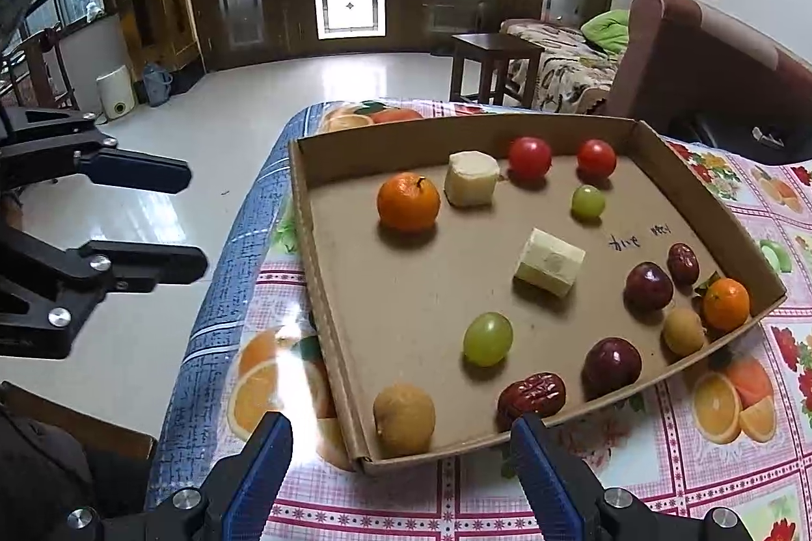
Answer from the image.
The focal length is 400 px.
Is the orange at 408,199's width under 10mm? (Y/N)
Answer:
N
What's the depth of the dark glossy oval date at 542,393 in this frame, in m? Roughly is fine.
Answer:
Looks like 0.16m.
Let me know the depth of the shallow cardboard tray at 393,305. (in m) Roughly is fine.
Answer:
Roughly 0.21m.
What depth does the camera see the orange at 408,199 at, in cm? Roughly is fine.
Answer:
It's roughly 21cm from the lens.
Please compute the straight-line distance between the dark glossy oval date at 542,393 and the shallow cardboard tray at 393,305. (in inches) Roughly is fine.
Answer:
That's roughly 3in.
